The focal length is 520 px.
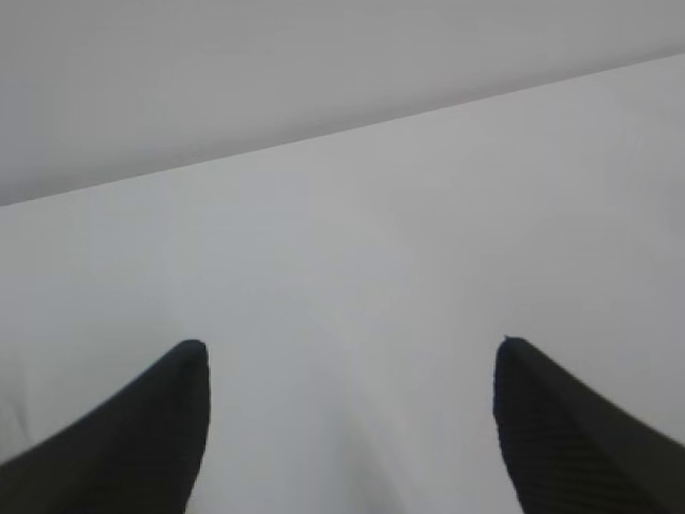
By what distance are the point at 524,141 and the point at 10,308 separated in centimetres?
34.4

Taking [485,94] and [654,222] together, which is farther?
[485,94]

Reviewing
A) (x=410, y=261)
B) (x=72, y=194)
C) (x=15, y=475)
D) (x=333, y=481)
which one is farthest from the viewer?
(x=72, y=194)

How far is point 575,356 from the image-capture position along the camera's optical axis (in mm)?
232

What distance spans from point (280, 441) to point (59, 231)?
0.199 m

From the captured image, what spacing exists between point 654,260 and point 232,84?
0.288 meters

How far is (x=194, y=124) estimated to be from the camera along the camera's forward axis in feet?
1.256

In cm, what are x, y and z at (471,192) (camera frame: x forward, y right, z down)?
(34.0, 8.3, -3.1)

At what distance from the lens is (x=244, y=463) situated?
197 millimetres

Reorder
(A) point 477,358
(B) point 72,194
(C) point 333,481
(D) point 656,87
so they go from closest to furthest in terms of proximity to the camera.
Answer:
(C) point 333,481, (A) point 477,358, (B) point 72,194, (D) point 656,87

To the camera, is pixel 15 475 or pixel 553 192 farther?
pixel 553 192

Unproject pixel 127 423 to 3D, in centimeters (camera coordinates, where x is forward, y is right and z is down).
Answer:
(8.0, -3.2, 2.8)

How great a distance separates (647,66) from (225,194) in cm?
43.0

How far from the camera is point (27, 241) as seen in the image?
307 mm

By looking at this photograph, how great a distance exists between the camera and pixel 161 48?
34.2 centimetres

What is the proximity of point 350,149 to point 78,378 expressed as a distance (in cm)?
23.6

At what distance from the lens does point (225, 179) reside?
358 millimetres

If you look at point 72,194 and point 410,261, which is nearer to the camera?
point 410,261

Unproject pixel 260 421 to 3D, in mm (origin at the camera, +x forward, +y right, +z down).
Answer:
(211, -33, 72)

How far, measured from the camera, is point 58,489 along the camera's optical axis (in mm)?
65

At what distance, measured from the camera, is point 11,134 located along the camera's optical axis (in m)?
0.337

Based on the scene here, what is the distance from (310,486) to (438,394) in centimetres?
6.3

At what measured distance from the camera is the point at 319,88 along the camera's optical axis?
40.7 centimetres
